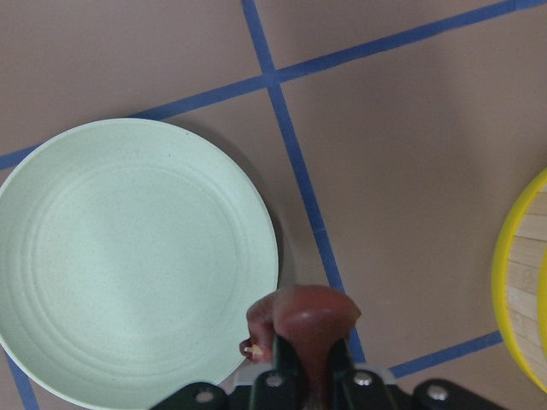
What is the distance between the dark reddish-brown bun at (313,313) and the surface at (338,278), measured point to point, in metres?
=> 0.160 metres
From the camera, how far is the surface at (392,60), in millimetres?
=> 294 millimetres
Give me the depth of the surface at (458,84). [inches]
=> 11.7 inches
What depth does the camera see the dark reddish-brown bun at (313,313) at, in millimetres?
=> 140 millimetres
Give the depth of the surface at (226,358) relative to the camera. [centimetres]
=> 27.9 centimetres
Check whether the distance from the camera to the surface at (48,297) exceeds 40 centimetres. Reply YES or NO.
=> NO
